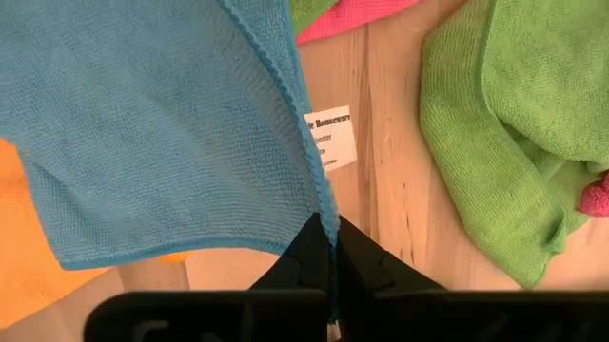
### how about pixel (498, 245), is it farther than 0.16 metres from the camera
yes

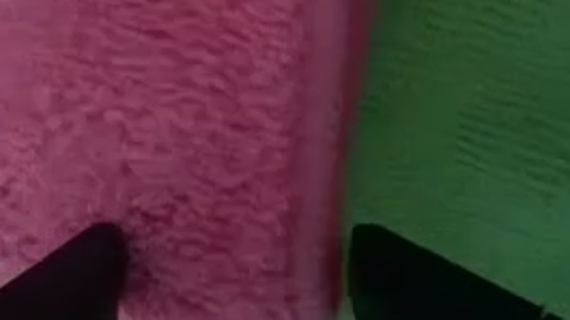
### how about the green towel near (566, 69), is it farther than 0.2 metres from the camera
no

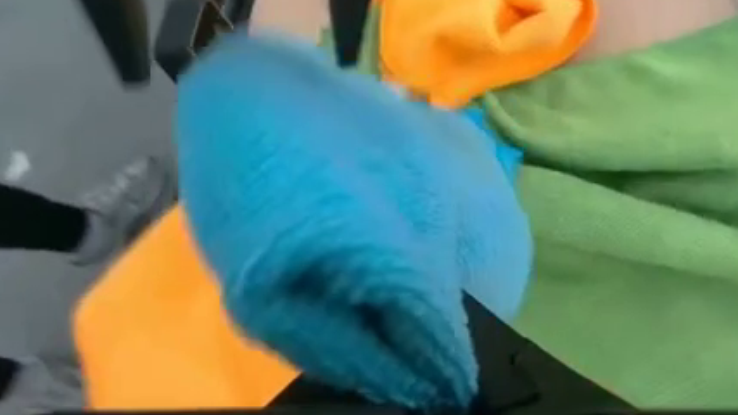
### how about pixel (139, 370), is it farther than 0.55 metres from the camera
no

